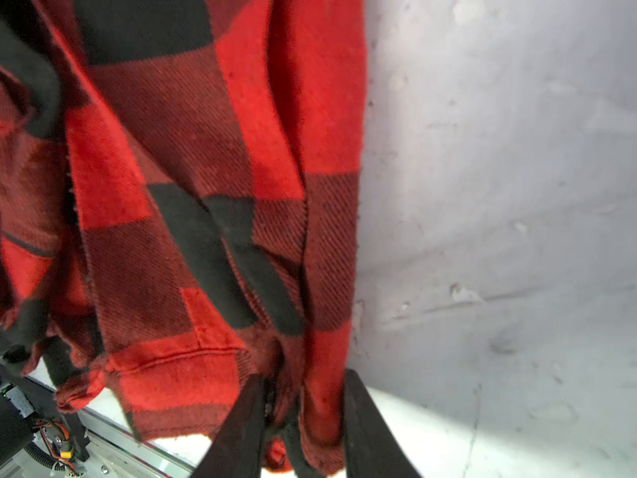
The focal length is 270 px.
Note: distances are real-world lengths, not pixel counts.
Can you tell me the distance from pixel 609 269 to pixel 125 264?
0.143m

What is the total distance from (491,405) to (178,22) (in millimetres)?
137

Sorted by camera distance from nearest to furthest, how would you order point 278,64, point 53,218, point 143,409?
point 278,64 → point 53,218 → point 143,409

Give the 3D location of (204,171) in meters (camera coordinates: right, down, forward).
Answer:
(-0.034, -0.019, 0.076)

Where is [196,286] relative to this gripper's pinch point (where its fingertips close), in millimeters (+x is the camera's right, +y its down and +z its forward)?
(-39, -32, 3)

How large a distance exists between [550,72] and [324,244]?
5.9 centimetres

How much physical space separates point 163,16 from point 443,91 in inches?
2.90

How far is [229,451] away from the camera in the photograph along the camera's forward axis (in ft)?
0.201

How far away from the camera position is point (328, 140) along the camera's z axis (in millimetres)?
67

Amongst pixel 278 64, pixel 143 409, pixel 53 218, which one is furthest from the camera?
pixel 143 409

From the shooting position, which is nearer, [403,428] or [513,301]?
[513,301]

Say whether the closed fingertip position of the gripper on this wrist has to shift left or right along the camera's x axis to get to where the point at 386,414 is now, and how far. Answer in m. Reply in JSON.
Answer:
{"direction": "right", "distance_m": 0.033}

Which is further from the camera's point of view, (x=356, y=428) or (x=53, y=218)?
(x=53, y=218)

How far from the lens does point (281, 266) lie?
7.8cm

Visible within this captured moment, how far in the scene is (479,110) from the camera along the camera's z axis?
0.207 feet

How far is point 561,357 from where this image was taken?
0.248ft

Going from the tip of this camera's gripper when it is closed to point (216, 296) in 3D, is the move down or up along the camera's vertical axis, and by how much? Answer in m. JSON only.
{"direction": "up", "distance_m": 0.031}

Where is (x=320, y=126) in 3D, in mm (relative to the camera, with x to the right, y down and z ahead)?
(0, -26, 66)

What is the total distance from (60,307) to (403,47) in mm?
173

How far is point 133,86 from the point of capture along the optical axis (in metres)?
0.072

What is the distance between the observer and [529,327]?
0.249 ft

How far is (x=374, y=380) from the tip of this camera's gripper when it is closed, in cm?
2.8

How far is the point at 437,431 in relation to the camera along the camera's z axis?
0.099m

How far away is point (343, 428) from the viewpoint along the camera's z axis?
0.087 meters

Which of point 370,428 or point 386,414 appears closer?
point 370,428

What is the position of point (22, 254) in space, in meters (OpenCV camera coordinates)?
(-0.122, 0.006, 0.102)

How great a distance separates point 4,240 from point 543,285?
0.185 m
